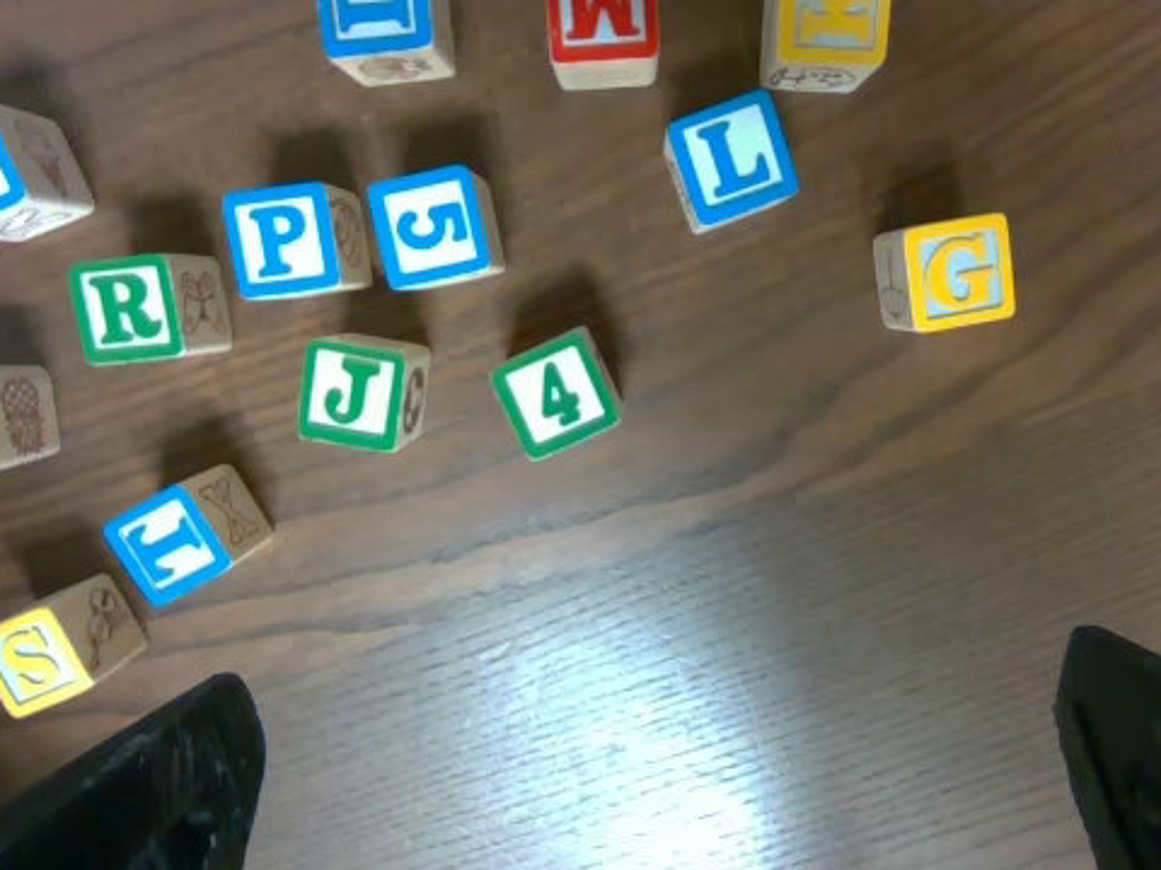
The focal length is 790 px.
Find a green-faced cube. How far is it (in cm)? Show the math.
Location: (148, 298)
Endpoints: (145, 258), (157, 358)
Span in pixels = √((157 - 145)² + (358 - 258)²) = 101 px
Actual span ≈ 2.9 cm
Depth = focal length · actual span / span in pixels = 790 · 2.9 / 101 = 22.7 cm
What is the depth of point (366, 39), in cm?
21.3
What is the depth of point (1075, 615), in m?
0.275
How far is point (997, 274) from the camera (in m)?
0.224
